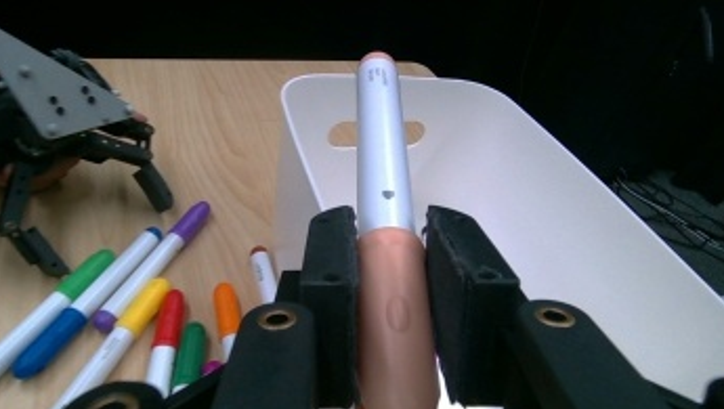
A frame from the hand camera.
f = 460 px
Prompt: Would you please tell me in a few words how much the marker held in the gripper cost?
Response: Sorry, the photo can't show that.

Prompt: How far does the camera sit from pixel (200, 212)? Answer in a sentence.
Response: I'd estimate 37.7 cm.

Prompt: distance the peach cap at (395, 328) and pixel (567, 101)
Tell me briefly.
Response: About 167.5 cm apart.

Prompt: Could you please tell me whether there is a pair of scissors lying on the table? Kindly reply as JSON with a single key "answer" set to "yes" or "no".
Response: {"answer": "no"}

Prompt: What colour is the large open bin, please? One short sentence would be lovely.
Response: The bin is white.

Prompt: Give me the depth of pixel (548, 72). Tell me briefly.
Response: Estimated at 155.7 cm.

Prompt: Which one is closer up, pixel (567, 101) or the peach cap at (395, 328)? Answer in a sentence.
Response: It's the peach cap at (395, 328).

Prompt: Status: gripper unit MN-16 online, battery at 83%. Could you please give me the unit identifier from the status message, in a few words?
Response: Gripper unit MN-16.

